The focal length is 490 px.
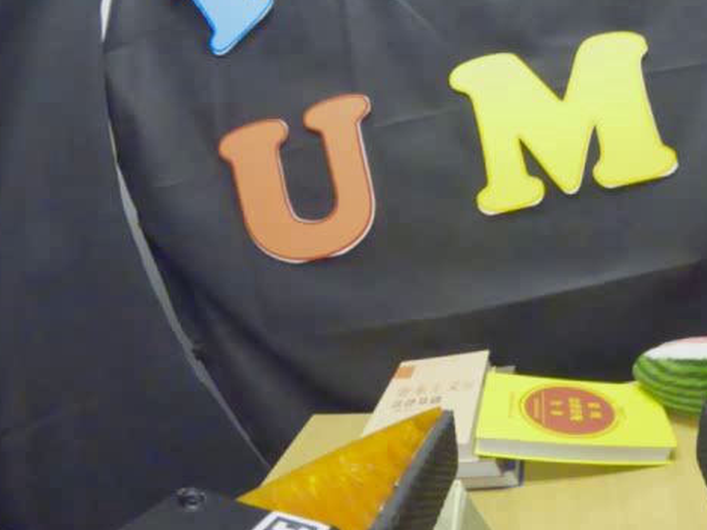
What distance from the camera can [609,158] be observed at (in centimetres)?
74.1

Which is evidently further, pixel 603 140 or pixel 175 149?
pixel 175 149

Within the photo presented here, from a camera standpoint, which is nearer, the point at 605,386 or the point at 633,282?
the point at 605,386

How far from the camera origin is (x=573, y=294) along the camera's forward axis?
80.1cm

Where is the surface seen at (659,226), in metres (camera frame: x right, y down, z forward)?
(0.520, -0.074, 0.728)

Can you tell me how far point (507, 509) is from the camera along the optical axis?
1.795ft

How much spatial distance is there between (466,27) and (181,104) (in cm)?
67.0

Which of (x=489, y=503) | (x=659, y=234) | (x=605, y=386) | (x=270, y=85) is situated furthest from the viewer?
(x=270, y=85)

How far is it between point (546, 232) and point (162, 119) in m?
0.910

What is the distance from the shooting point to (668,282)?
0.736 metres

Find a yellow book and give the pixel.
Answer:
(579, 417)

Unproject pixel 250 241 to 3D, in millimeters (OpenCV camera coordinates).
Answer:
(-222, -51, 1041)

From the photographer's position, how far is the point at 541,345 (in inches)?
33.13

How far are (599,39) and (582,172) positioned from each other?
0.282 metres

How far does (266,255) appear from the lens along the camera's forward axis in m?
1.030

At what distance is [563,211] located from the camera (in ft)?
2.594

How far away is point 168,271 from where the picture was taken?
1132 mm

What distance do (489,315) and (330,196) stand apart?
1.291 ft
